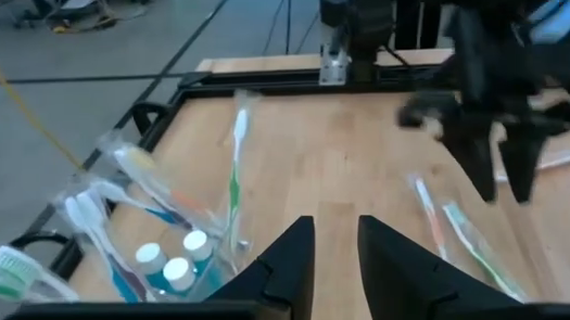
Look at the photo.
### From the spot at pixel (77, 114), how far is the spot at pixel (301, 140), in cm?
237.2 centimetres

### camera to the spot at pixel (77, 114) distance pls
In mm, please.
2452 millimetres

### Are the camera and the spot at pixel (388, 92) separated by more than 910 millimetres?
nope

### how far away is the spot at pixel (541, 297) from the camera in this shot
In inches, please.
13.3 inches

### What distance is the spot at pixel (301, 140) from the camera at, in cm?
58.6 centimetres

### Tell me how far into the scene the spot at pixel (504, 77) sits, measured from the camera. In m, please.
0.298 metres

